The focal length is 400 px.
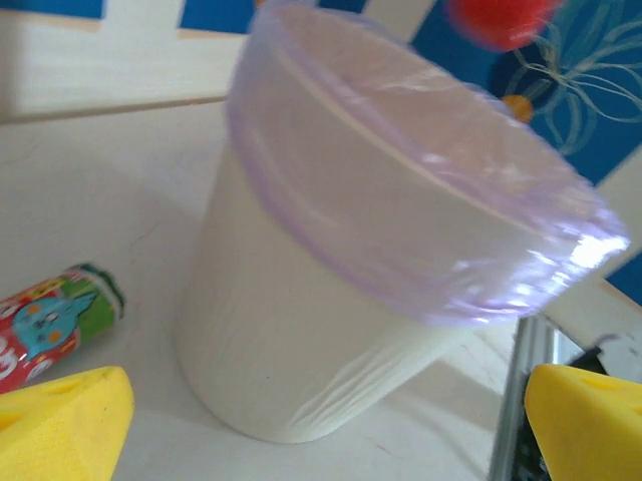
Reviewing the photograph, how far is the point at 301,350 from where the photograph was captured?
0.826ft

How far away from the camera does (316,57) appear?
0.341 meters

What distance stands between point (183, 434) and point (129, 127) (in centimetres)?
45.9

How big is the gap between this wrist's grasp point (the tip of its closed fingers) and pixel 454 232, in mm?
98

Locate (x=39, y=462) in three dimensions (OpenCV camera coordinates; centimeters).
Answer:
(-4.7, 3.7, 6.5)

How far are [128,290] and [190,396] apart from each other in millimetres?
128

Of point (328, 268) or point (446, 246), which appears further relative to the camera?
point (328, 268)

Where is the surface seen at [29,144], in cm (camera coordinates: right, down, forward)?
(-35.8, -11.7, 47.8)

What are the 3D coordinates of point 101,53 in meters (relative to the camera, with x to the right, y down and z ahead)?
(-0.307, -0.260, 0.545)

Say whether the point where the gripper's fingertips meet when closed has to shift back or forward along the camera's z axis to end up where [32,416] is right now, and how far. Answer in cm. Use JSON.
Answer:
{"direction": "back", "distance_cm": 2.4}

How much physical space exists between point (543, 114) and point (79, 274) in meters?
0.708

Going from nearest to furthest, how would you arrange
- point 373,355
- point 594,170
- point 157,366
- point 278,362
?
1. point 373,355
2. point 278,362
3. point 157,366
4. point 594,170

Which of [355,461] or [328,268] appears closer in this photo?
[328,268]

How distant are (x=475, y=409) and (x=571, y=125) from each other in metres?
0.482

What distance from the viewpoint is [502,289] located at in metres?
0.193

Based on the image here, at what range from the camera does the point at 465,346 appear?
0.585 m

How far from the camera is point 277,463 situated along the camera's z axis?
13.56 inches

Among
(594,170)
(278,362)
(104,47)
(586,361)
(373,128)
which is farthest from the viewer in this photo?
(594,170)

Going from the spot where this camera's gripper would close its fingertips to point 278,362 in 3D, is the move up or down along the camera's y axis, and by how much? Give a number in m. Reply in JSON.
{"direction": "down", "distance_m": 0.049}

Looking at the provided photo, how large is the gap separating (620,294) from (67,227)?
0.857 m

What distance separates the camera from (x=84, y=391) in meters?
0.077

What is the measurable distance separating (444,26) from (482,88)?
127mm

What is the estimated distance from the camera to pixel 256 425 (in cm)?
33.3

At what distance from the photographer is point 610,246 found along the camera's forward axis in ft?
0.656

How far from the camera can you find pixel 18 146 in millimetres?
468

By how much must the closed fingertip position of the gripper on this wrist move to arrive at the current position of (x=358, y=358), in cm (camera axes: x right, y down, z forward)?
(2.1, 3.8, 15.0)

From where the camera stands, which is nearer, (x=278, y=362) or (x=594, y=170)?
(x=278, y=362)
